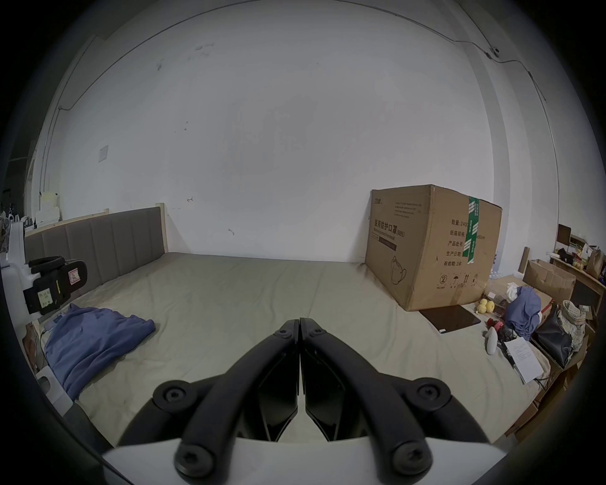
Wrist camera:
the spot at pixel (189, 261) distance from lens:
102 centimeters.
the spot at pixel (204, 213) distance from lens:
113 centimeters.
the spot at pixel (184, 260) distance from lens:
102 centimeters.
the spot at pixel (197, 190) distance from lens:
109 centimeters.
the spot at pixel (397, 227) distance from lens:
77 centimeters.
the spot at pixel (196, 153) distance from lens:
102 centimeters.
